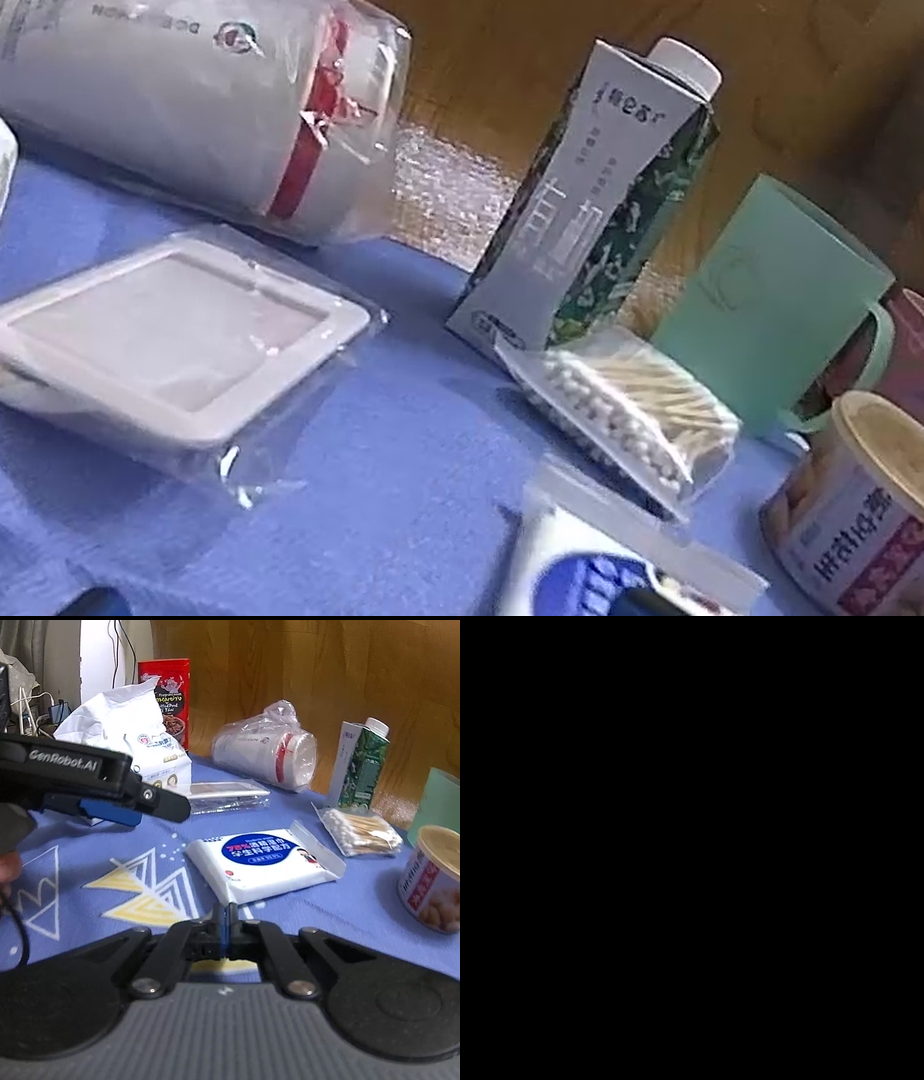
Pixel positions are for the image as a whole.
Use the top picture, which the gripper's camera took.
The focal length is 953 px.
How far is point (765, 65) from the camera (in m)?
0.442
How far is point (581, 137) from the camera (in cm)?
31.8
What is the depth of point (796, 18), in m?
0.426
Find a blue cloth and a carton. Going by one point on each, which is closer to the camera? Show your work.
Blue cloth: at (128, 526), depth ~ 19.3 cm
Carton: at (584, 201), depth ~ 32.1 cm
Compare the depths: 19.3 < 32.1
Closer: blue cloth
